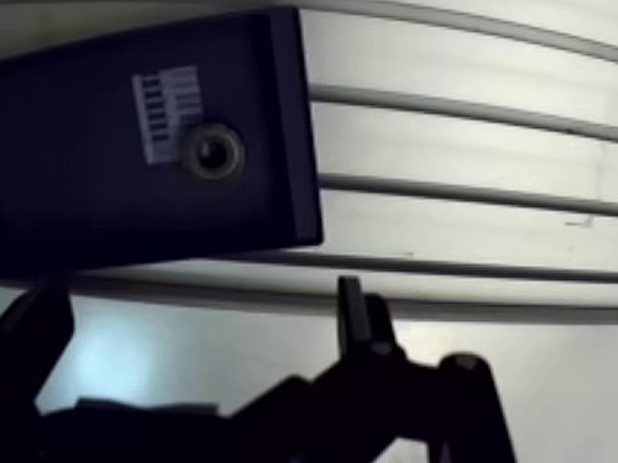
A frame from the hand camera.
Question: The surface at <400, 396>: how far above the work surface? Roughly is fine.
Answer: Approx. 0.21 m.

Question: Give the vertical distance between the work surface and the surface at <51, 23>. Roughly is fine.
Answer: Approx. 0.00 m.

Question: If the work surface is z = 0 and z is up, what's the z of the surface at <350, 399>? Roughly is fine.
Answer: Approx. 0.22 m.

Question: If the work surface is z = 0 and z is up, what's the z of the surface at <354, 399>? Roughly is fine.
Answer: Approx. 0.22 m.

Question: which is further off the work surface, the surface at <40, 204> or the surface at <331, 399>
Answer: The surface at <331, 399>.

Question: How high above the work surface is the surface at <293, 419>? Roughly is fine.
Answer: Approx. 0.22 m.

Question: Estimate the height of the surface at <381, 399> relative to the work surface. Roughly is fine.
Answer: Approx. 0.21 m.

